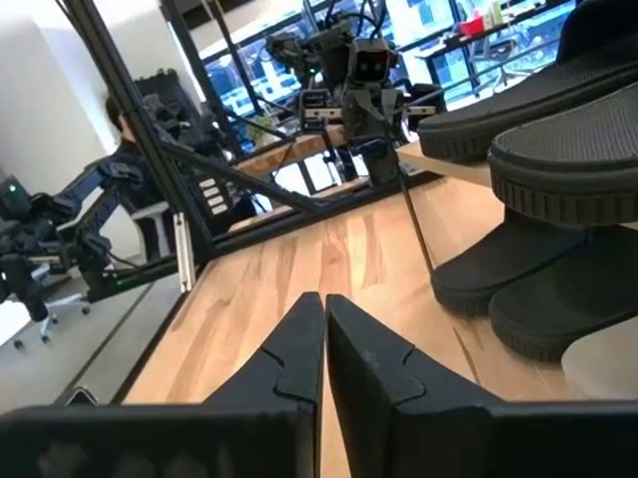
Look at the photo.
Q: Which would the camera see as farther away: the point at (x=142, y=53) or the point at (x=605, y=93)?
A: The point at (x=142, y=53).
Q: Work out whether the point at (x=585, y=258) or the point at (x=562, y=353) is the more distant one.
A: The point at (x=585, y=258).
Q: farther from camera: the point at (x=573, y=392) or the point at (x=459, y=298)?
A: The point at (x=459, y=298).
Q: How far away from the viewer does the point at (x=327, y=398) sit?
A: Approx. 35.3 cm.
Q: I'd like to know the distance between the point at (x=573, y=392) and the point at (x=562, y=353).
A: Approx. 3.0 cm.
